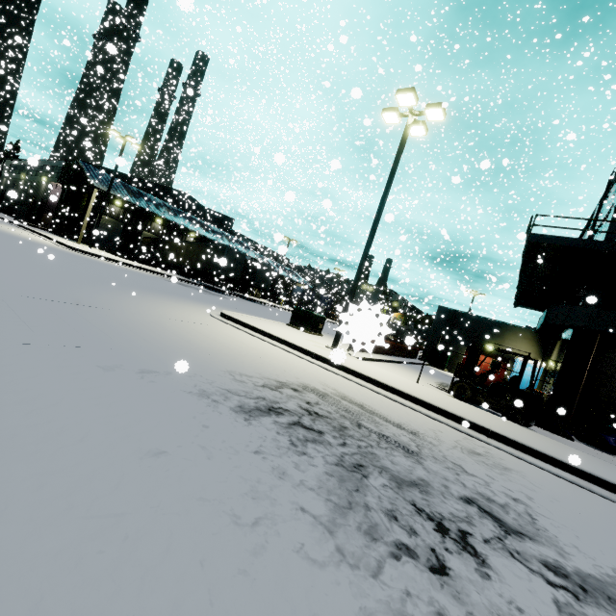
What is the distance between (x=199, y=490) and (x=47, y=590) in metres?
1.03

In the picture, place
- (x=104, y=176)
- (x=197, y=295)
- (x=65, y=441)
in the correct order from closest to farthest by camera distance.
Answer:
1. (x=65, y=441)
2. (x=197, y=295)
3. (x=104, y=176)

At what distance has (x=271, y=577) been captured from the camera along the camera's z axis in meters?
1.83

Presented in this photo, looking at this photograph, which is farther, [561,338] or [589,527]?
[561,338]

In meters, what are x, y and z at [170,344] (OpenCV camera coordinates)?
(-2.75, 0.72, 6.18)

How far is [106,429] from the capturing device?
8.90 ft

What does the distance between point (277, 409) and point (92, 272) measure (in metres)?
12.8

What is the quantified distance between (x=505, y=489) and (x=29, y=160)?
30.3ft

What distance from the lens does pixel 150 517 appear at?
77.2 inches

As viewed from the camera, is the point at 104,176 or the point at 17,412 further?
the point at 104,176

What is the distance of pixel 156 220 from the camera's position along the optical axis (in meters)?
38.7

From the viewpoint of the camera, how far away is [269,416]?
4.21 meters

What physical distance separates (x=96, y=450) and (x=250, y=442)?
55.9 inches

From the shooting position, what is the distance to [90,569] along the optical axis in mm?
1550

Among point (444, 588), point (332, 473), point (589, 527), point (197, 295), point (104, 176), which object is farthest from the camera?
point (104, 176)

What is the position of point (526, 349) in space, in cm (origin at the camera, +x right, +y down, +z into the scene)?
(1608, 309, 2272)

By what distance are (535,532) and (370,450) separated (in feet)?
6.35

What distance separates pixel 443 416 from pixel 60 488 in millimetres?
7577

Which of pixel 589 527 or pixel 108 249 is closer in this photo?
pixel 589 527

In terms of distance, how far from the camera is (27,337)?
4.13m

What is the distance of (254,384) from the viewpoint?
17.7 ft

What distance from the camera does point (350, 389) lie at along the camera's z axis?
296 inches

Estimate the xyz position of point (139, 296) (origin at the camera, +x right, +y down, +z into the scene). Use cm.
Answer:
(-600, -39, 1094)
